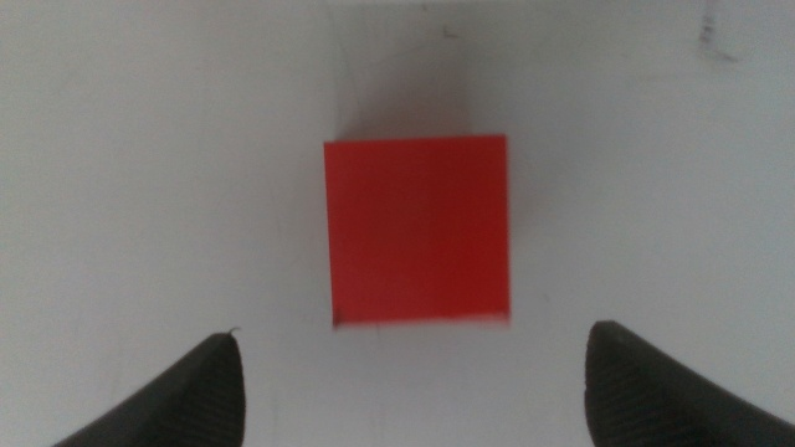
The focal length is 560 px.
Along the approach direction, how far must the gripper still advance to reach the red cube?

Approximately 41 millimetres.

I'm the arm. In my wrist camera, how far is the red cube above or below where I'm pointing?

Up 24 millimetres.

